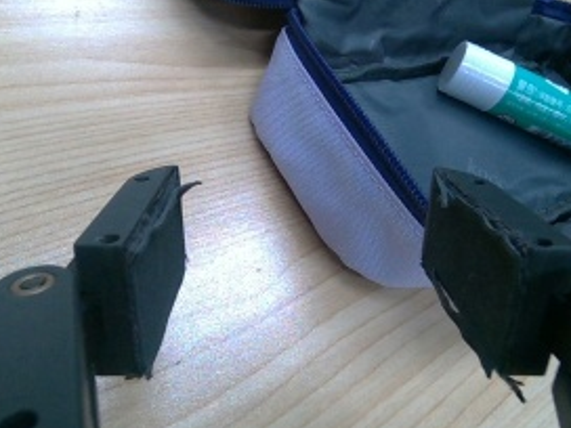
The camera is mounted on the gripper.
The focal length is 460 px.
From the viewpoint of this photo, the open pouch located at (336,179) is 5.8 in away.
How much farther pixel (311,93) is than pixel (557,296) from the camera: 3.0 in.
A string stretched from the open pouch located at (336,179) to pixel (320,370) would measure 2.4 in.
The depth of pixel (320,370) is 5.6 in.
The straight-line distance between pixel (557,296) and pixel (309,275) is 3.6 in.
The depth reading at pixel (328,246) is 6.6 in.
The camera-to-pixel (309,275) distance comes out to 6.2 in.
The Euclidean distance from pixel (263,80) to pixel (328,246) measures 2.8 in.
